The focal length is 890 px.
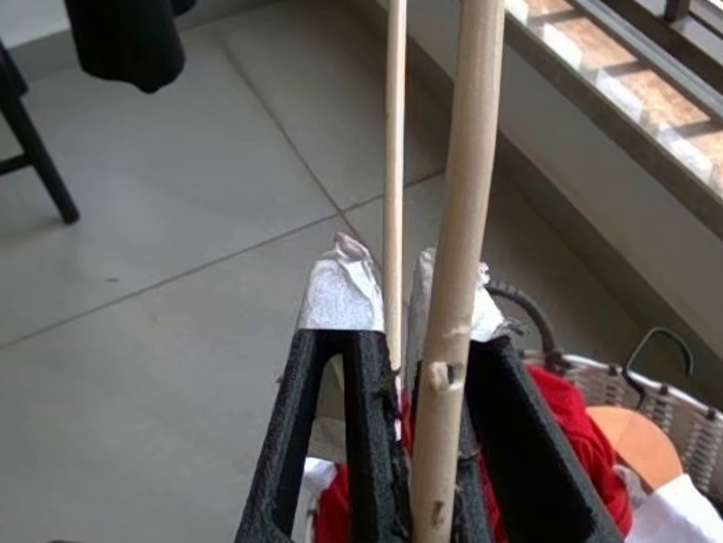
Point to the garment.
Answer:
(576, 432)

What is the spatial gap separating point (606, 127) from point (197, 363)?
1.933 ft

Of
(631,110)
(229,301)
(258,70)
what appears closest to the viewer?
(631,110)

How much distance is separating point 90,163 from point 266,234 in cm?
36.0

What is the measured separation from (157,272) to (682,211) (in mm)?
714

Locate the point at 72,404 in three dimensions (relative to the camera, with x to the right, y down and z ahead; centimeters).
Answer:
(-37.7, 17.3, 114.4)

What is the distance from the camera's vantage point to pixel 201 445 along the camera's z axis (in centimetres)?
108.8

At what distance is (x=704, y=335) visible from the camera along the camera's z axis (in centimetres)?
105.0

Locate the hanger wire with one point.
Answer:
[459, 153]

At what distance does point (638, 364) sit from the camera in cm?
114.3

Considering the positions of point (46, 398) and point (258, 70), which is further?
point (258, 70)

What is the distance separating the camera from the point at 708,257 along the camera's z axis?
0.97 m

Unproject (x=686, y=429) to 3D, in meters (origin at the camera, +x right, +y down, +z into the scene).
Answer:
(0.250, 0.122, 0.696)

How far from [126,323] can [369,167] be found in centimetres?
45.1

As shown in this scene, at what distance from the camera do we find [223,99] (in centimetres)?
155.1

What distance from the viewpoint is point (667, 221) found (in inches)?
40.06

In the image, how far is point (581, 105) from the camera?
1090 mm

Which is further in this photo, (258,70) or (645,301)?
(258,70)

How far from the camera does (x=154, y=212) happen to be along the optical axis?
4.511ft
